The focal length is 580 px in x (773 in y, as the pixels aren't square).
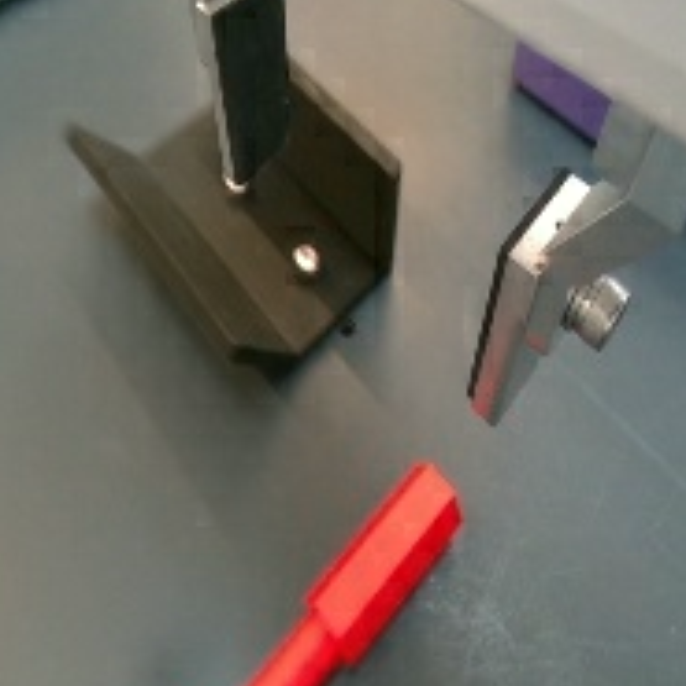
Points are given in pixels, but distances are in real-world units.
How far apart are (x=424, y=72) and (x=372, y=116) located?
4.1 centimetres

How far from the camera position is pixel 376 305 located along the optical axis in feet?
0.843

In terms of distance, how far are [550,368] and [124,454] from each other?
0.176 metres

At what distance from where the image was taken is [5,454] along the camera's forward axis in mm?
225

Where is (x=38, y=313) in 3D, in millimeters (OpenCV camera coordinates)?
(-135, -10, 255)

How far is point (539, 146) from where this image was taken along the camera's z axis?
30.1 cm

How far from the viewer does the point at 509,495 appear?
0.719 ft

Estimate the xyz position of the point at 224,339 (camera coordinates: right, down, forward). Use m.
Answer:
(-0.042, -0.001, 0.204)

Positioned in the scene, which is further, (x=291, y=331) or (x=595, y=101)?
(x=595, y=101)

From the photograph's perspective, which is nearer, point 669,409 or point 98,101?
point 669,409

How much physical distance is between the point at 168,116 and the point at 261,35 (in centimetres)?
15.8

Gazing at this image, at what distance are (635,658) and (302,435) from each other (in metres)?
0.132

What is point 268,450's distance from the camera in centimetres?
22.7

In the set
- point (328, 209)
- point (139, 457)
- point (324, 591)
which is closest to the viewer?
point (324, 591)

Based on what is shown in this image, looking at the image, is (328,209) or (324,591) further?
(328,209)

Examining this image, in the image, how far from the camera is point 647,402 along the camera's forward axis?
0.237 m

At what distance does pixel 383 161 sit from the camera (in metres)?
0.226

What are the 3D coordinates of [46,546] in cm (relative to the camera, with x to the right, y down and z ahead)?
(-11.0, 5.7, 20.9)

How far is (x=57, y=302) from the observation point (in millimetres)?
257

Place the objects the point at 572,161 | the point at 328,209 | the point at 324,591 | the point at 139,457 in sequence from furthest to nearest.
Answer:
the point at 572,161, the point at 328,209, the point at 139,457, the point at 324,591

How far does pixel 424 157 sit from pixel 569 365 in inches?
4.26

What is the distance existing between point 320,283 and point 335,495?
0.072 m

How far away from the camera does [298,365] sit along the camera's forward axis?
0.798 ft
